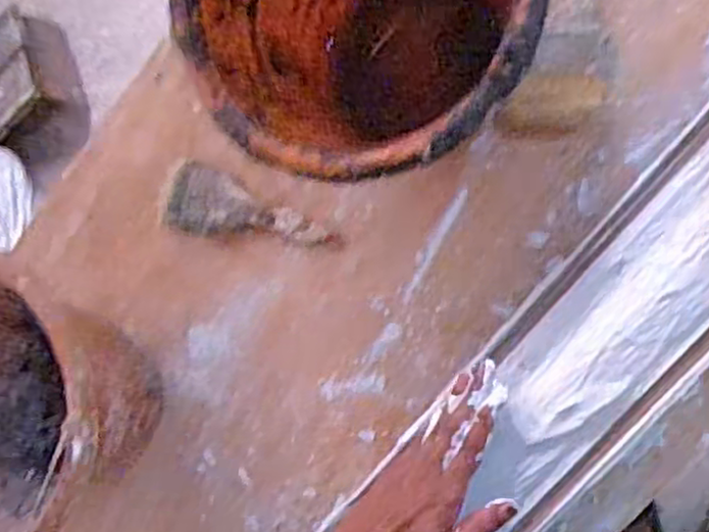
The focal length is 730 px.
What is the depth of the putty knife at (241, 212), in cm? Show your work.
Edges: (164, 189), (339, 239)
Real size across the line of sight ≈ 16.2 cm
Apparent size = √((339 − 164)² + (239 − 189)²) = 182 px
Distance = focal length × real size / apparent size = 730 × 16.2 / 182 = 65.0 cm
